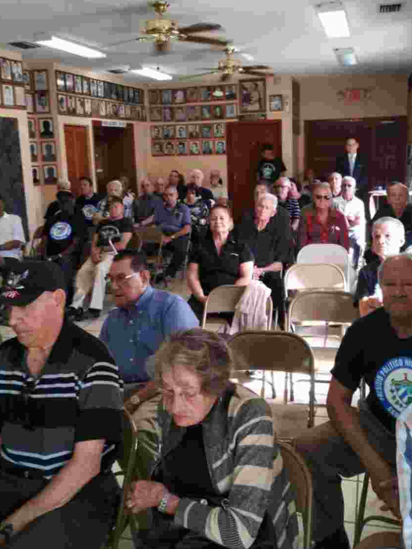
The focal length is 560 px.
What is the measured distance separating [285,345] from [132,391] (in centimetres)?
73

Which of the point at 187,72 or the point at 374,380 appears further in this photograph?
the point at 187,72

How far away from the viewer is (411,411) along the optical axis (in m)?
1.40

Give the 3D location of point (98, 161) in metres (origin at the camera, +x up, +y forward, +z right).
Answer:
(2.13, 10.43, -2.02)

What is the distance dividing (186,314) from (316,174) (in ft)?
32.3

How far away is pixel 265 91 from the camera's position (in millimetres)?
10773

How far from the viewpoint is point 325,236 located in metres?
5.13

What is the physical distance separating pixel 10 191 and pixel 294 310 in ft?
17.1

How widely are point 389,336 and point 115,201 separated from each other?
4547 mm

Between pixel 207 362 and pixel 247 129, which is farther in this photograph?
pixel 247 129

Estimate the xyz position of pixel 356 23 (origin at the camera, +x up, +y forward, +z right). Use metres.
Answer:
(2.82, 6.15, 1.68)

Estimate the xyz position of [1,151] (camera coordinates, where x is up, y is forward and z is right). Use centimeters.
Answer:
(157, 708, -260)

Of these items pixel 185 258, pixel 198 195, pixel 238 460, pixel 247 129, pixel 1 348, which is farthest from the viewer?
pixel 247 129

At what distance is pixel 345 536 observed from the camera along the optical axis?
220 cm

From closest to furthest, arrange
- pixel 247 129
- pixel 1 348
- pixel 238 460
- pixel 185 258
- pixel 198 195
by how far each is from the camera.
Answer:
pixel 238 460 < pixel 1 348 < pixel 185 258 < pixel 198 195 < pixel 247 129

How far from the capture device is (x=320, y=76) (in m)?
11.0

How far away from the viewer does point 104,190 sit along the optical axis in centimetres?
1057

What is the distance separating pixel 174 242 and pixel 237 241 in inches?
125

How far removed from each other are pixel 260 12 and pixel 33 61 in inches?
157

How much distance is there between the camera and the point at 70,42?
6.63 meters

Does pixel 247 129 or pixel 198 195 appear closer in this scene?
pixel 198 195

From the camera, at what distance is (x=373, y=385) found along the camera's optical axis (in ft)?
6.93

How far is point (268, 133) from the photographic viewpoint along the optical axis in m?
11.0
